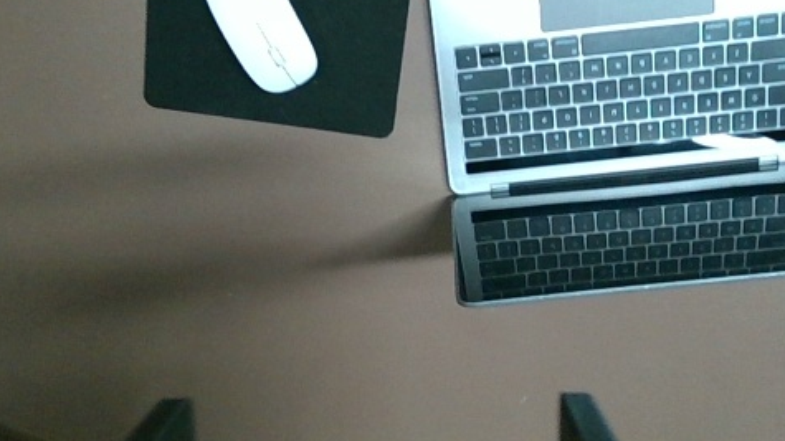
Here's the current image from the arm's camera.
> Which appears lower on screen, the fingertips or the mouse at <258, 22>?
the fingertips
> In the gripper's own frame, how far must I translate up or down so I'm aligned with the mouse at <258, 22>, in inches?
5.8 up
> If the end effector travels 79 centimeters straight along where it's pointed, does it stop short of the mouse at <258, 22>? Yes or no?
no
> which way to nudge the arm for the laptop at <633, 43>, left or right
right
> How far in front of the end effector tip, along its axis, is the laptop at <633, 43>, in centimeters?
34.8
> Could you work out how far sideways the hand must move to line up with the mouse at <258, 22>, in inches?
4.4 left
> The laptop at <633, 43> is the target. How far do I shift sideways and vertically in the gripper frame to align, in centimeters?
17.7 right / 13.2 up
